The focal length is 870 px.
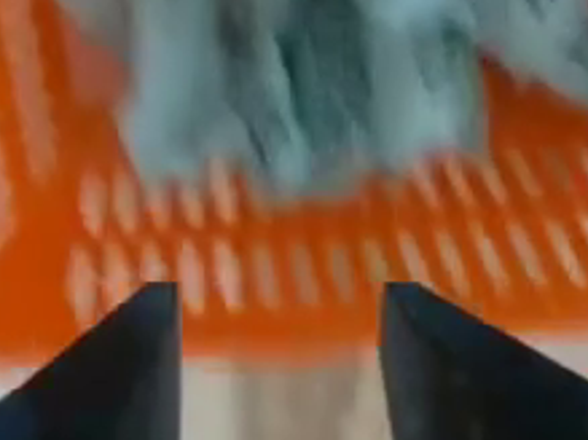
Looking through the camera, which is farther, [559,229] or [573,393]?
[559,229]

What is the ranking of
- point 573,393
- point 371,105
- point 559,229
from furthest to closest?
point 559,229 > point 371,105 > point 573,393

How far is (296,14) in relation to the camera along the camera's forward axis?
14.9cm

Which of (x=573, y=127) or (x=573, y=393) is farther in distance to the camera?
(x=573, y=127)

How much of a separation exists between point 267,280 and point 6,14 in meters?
0.07

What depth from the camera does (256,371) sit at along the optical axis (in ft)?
0.75

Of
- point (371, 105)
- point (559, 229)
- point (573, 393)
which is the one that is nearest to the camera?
point (573, 393)

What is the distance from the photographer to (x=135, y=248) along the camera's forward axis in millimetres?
168

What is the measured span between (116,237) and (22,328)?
0.089 ft

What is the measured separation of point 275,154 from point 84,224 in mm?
43

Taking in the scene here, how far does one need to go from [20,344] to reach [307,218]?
0.06 meters

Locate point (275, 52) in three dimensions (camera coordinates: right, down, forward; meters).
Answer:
(-0.004, -0.029, 0.149)

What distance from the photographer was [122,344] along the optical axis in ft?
0.28

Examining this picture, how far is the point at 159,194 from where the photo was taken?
0.17 m

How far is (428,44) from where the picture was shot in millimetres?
152

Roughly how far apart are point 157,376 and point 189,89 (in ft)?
0.27

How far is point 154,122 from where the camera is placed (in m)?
0.15

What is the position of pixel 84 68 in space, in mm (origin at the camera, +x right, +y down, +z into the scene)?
(-43, -31, 175)

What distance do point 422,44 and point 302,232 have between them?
4.3cm

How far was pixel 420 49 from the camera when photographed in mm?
152

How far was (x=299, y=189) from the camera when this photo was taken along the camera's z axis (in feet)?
0.51

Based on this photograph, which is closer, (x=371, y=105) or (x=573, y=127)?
(x=371, y=105)

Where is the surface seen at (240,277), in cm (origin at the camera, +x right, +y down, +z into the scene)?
(-1.0, 1.1, 16.3)
